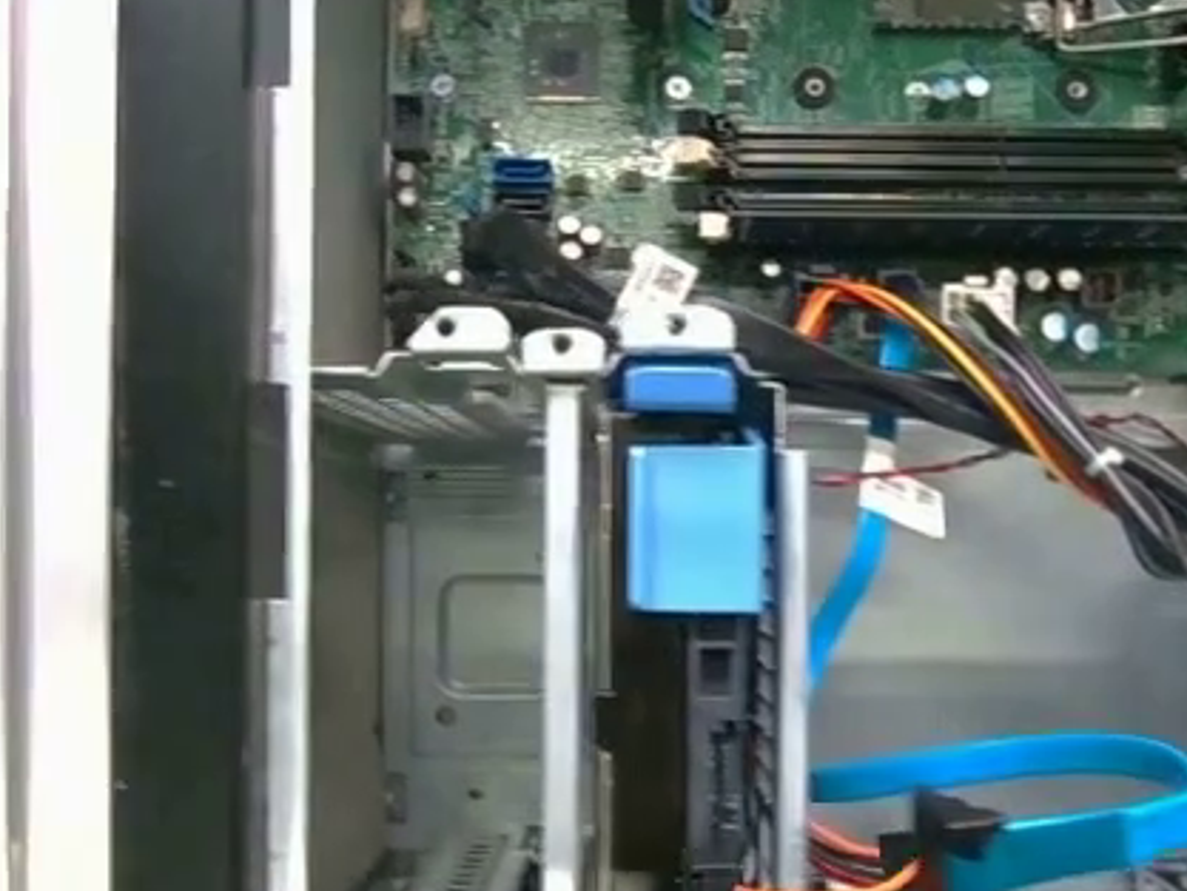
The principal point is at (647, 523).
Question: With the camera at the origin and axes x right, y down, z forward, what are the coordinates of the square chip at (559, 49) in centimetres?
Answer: (-2.5, -13.4, 31.7)

